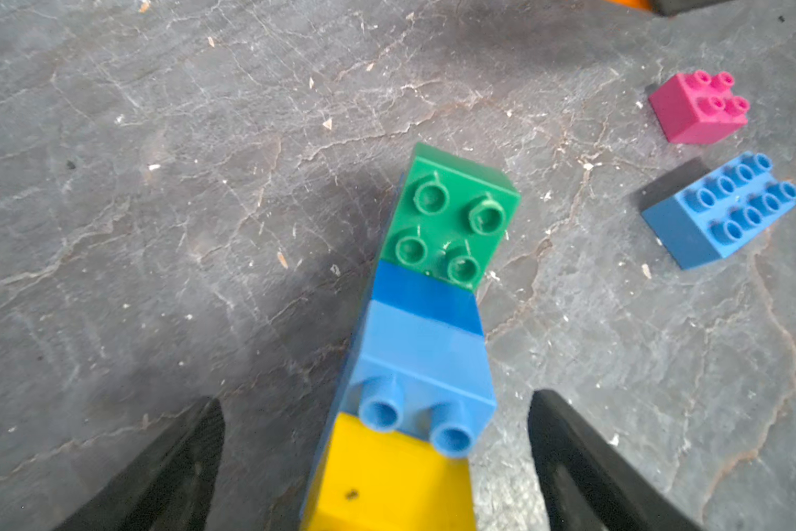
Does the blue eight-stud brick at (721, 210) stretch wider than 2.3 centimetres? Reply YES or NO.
YES
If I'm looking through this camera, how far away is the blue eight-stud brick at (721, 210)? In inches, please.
6.4 inches
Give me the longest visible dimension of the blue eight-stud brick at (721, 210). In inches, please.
2.6 inches
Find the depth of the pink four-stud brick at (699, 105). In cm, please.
18.7 centimetres
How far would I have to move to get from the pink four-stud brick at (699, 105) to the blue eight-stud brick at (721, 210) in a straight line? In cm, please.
6.0 centimetres
